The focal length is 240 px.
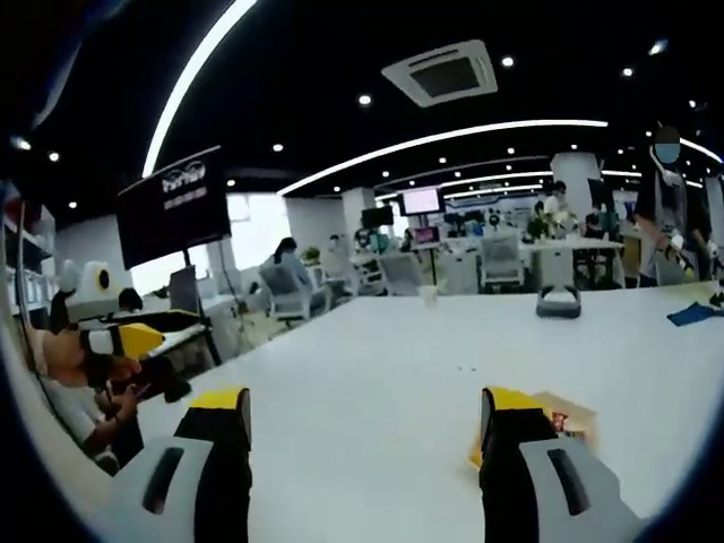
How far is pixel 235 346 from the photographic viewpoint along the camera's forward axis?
2726 mm

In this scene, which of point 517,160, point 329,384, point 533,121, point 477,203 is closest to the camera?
point 329,384

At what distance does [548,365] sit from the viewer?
395mm

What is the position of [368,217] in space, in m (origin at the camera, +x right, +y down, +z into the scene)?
(0.054, -1.121, 4.193)

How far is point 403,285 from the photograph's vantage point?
212.0 centimetres

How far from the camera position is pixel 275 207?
17.573 ft

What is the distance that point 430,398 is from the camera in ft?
1.373

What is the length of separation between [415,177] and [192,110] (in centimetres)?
513.8

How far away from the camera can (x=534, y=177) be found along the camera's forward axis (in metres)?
4.640

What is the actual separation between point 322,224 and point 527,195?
5.530 meters

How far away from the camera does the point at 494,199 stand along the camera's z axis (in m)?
5.340

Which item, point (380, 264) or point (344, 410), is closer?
point (344, 410)

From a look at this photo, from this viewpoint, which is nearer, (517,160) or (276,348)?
(276,348)

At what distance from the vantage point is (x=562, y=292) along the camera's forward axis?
0.608 meters

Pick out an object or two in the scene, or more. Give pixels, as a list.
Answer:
- tray (567, 420)

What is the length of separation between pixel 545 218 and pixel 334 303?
117.51 inches

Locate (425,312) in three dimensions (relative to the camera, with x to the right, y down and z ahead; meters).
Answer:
(0.238, 0.127, 0.916)

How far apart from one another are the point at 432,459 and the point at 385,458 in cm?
7.2
